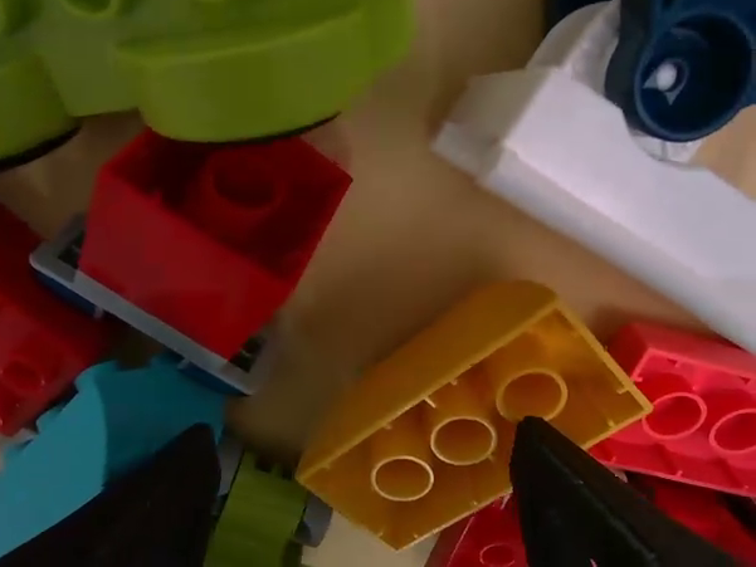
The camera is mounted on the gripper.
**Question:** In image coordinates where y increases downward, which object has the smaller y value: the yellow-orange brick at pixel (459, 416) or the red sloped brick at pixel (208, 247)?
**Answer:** The red sloped brick

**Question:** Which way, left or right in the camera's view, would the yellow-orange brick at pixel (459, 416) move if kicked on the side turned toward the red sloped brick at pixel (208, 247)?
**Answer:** Right

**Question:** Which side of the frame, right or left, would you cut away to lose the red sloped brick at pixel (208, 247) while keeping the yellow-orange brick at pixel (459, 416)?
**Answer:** Left

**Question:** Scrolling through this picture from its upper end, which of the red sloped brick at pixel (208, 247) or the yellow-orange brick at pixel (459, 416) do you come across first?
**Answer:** The red sloped brick

